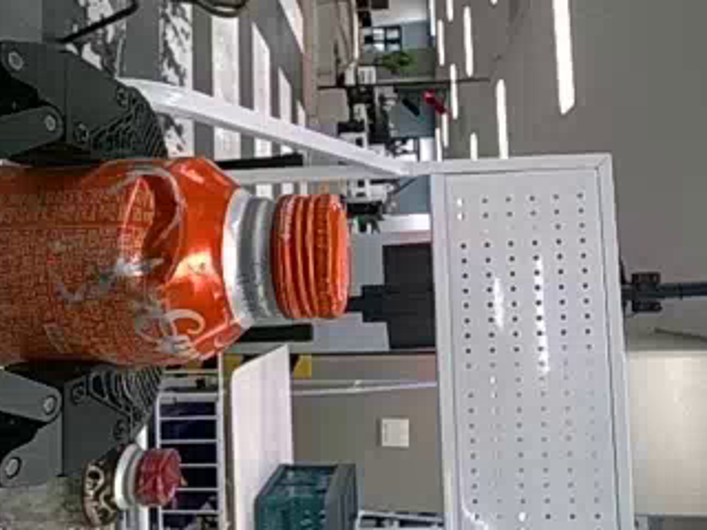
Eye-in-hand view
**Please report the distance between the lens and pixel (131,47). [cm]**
Roughly 214.7 centimetres from the viewpoint.

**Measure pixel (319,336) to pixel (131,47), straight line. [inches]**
Around 62.5 inches, point to point.

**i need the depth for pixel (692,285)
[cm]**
Somewhere near 131.3 centimetres.

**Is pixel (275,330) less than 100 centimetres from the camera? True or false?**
false

